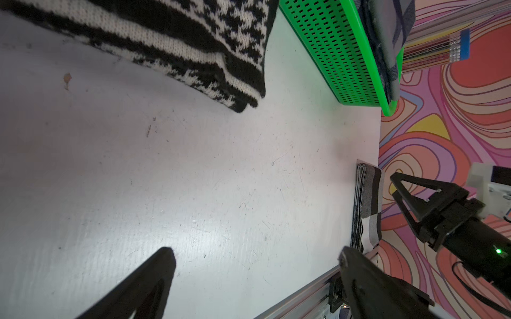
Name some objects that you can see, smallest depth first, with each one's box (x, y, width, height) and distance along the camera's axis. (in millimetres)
black and white knit scarf: [0, 0, 278, 112]; 140 mm
gray plaid cloth: [354, 0, 61, 102]; 245 mm
green plastic basket: [279, 0, 118, 116]; 253 mm
gray plaid cloth: [350, 161, 34, 93]; 496 mm

